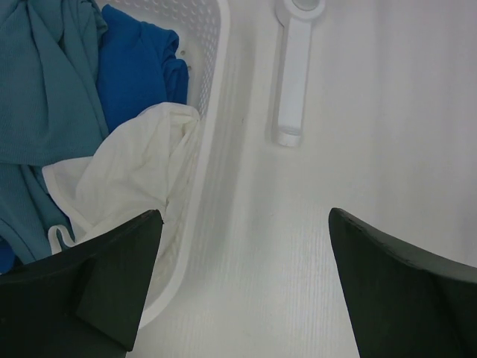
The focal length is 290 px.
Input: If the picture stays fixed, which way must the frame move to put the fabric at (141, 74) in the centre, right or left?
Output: left
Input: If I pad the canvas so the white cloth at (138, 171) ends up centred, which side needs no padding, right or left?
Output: right
